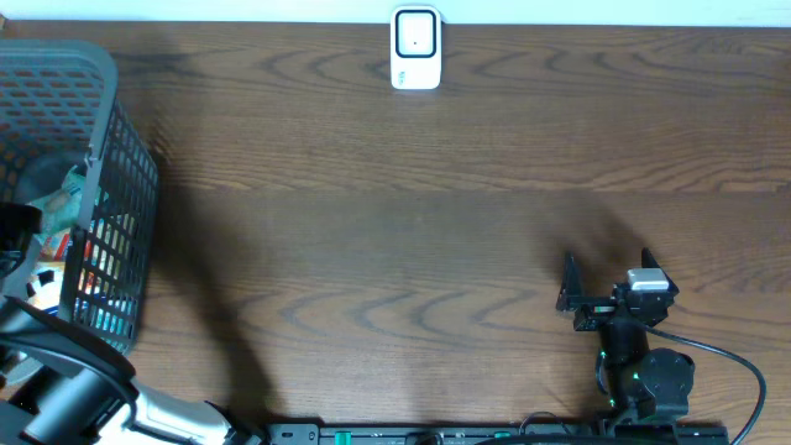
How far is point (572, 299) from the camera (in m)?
0.700
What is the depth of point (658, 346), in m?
0.607
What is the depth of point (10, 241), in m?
0.689
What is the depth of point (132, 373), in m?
0.494
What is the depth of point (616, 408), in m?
0.676
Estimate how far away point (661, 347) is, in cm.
60.6
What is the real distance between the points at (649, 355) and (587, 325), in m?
0.126
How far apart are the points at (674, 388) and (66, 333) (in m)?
0.576
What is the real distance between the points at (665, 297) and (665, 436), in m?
0.171
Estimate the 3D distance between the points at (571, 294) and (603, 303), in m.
0.040
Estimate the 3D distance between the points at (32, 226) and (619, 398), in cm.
75.2
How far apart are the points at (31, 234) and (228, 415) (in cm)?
33.9
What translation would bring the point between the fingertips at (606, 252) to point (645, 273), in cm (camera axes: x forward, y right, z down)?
-0.7, 5.1, 2.8
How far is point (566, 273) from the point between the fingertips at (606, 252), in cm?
6.2
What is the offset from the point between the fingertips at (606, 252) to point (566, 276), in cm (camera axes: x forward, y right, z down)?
-0.4, -5.5, 3.1
